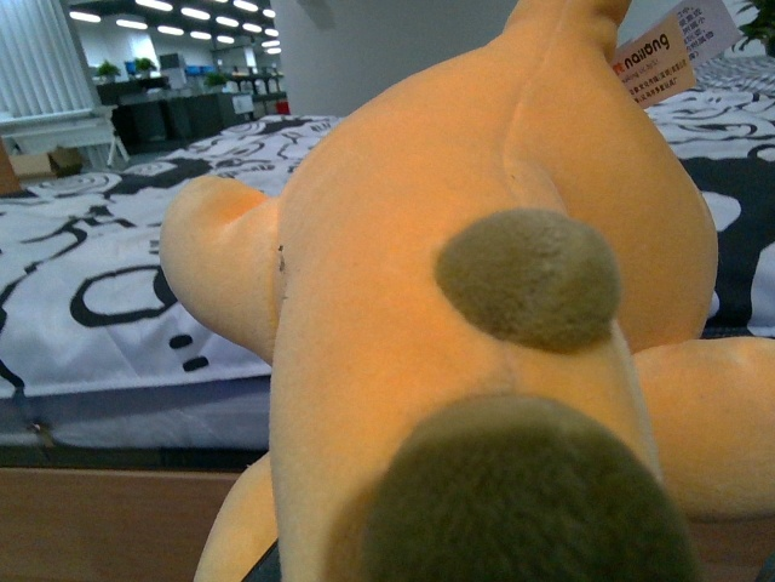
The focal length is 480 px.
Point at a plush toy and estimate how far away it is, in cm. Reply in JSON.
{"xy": [472, 281], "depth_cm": 7.2}
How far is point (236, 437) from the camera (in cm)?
30.4
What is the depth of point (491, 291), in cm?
7.1
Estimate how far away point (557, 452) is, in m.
0.060
